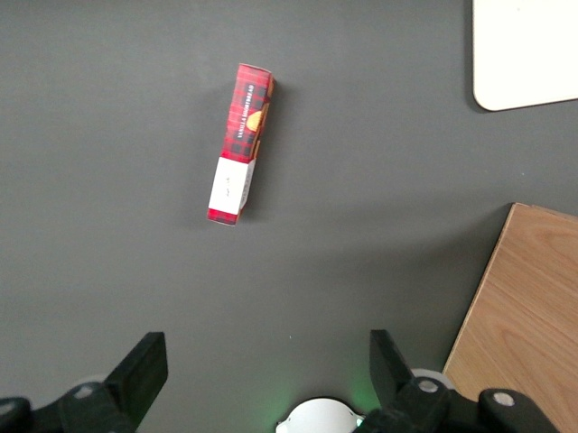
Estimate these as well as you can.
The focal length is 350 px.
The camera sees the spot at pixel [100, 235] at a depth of six hundred six millimetres.
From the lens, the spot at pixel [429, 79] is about five hundred thirty millimetres away.
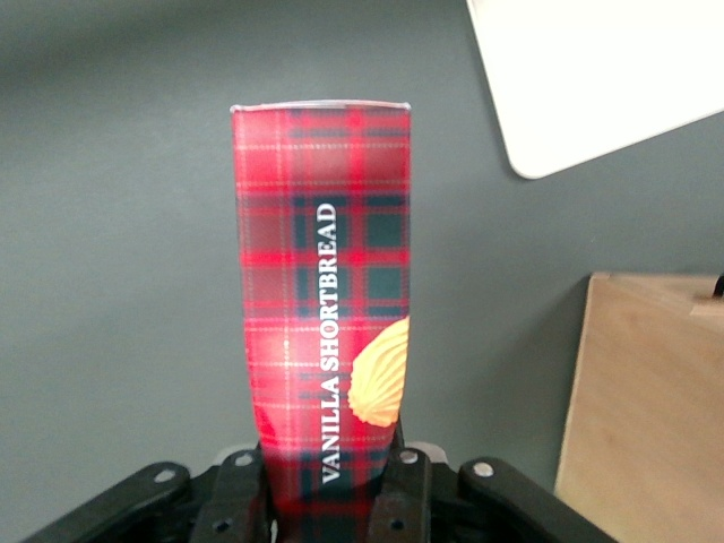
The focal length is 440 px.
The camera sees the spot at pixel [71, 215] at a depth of five hundred forty-one millimetres.
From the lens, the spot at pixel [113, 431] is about six hundred twenty-two millimetres away.
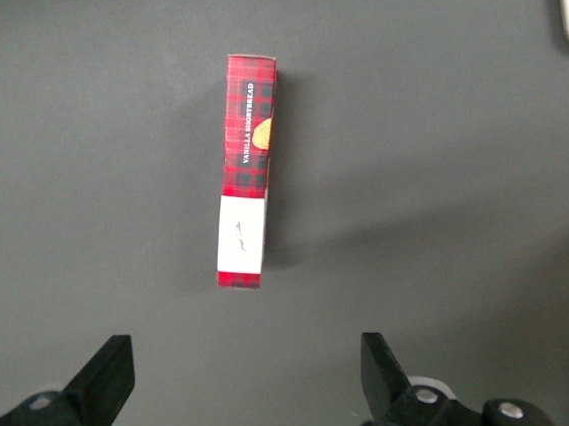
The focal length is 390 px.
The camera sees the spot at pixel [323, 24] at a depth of four hundred eleven millimetres.
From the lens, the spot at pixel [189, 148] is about four hundred forty-one millimetres away.
